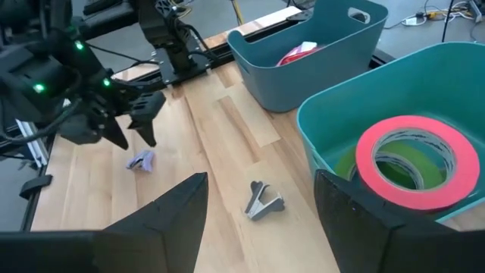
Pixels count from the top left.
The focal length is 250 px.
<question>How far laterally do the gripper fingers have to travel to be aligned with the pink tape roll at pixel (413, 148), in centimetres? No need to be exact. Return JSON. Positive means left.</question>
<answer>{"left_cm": -21}</answer>
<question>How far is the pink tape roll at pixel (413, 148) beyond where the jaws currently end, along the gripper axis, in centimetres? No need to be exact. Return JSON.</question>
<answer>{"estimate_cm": 19}</answer>
